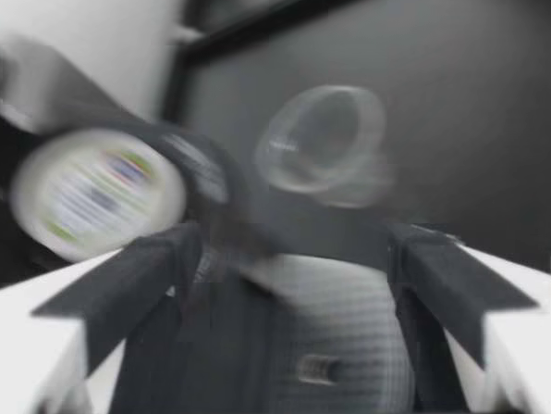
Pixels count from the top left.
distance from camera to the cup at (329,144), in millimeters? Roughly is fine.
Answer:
488 millimeters
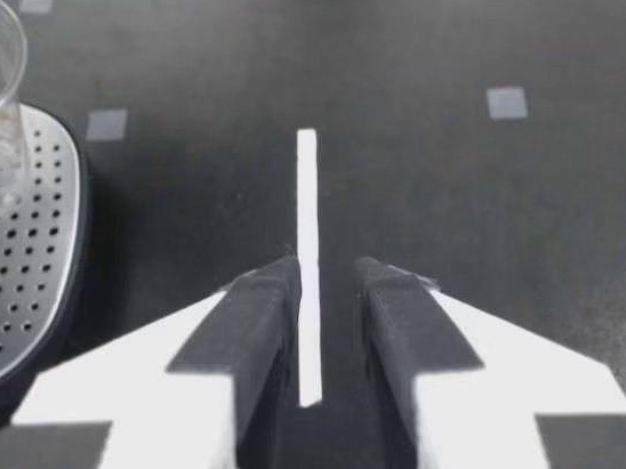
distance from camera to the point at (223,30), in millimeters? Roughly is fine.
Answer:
411 millimeters
